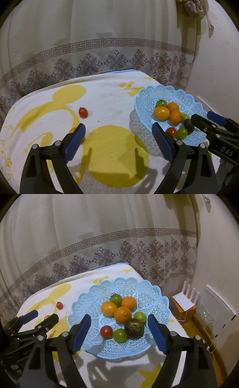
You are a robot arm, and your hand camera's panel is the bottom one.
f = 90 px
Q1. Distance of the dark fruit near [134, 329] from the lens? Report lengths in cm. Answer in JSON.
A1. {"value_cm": 15.4}

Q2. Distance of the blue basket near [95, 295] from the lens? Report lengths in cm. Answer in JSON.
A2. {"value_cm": 25.7}

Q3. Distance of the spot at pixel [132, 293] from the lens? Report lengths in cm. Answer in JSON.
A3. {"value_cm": 25.9}

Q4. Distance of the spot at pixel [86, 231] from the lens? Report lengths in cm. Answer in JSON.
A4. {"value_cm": 41.1}

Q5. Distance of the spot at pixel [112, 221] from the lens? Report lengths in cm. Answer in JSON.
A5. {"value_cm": 40.6}

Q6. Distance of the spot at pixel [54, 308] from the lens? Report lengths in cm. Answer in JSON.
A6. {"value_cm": 30.3}

